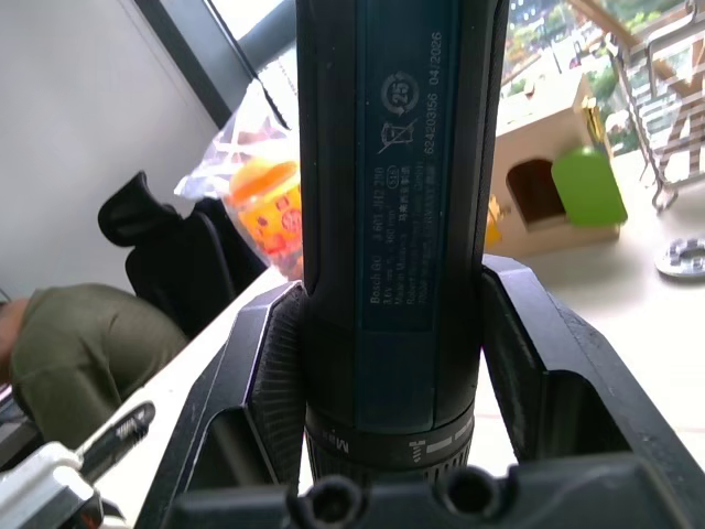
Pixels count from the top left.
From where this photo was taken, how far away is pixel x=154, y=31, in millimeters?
1094
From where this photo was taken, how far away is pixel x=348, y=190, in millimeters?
70
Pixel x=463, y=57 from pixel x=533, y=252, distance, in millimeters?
327
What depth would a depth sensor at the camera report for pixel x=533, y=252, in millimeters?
362
